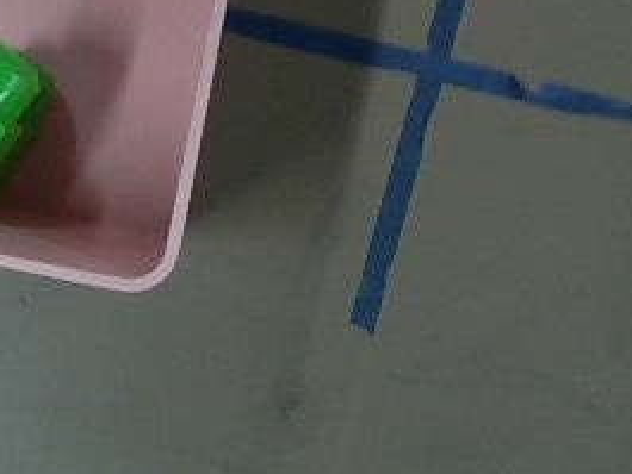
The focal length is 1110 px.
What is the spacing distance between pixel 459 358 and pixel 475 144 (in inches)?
3.22

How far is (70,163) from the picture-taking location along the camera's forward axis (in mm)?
419

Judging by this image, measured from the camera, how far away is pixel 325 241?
0.429 m

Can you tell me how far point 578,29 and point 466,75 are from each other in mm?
44

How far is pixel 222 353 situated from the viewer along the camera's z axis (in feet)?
1.408

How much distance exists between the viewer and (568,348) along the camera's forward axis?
436mm

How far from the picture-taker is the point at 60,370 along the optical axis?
42.6 cm

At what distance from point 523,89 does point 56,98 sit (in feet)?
0.581

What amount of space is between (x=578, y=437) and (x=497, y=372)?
3.9cm

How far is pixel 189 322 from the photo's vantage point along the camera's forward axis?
0.428 m

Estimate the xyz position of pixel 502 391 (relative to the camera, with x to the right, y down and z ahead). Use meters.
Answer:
(0.070, 0.059, 0.436)

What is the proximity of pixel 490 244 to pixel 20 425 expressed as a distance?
19.5cm

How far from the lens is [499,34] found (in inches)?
16.90

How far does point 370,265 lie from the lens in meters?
0.431

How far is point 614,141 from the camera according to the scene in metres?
0.434

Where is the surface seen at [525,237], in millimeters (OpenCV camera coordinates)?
(78, 0, 434)

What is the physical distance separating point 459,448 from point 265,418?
0.074m

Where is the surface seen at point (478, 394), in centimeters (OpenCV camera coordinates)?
(6.1, 6.0, 43.5)
